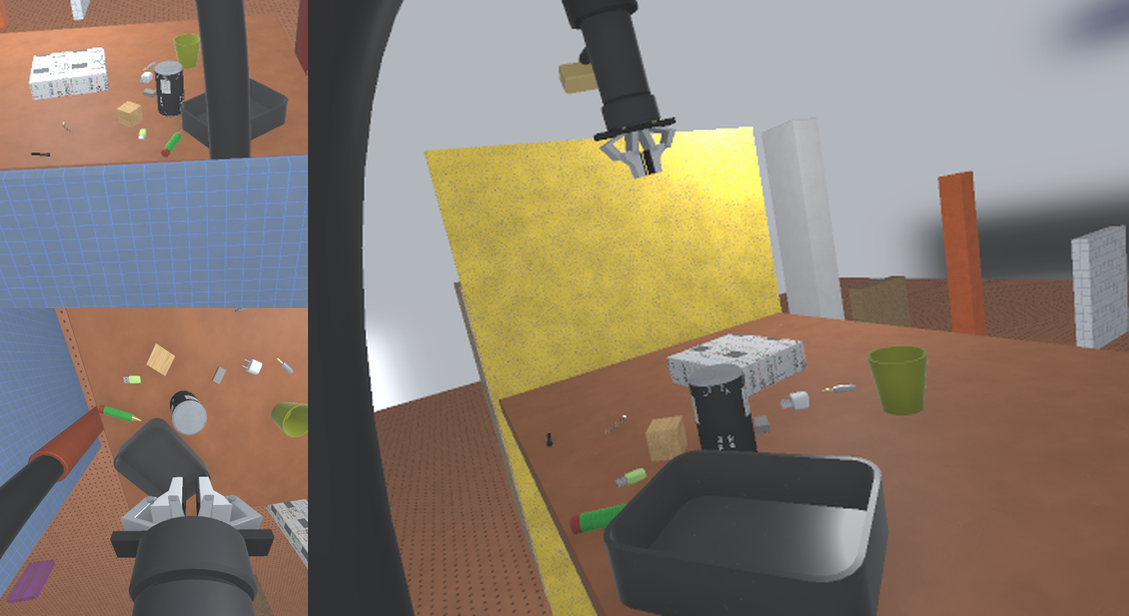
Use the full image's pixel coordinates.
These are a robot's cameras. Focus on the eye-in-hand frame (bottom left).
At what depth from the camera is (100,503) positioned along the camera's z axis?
62.75 inches

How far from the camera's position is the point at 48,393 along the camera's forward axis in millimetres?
882

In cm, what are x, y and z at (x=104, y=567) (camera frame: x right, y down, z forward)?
(-44.0, 99.0, 196.0)

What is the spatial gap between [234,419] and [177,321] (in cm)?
24.7

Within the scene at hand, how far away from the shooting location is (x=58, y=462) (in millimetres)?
525

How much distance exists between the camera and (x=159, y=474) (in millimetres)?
557

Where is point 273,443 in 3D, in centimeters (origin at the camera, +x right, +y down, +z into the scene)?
(33.0, -5.1, 49.9)

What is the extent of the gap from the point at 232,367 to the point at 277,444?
248 mm

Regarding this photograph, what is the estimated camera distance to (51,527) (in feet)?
5.654

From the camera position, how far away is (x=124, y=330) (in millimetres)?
406

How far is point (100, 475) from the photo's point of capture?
4.832 feet

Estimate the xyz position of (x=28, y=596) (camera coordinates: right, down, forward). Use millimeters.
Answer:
(-908, 999, 1652)

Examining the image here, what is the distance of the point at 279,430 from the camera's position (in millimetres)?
480

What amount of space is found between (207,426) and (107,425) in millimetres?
244

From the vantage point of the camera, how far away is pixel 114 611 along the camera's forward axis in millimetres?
2327
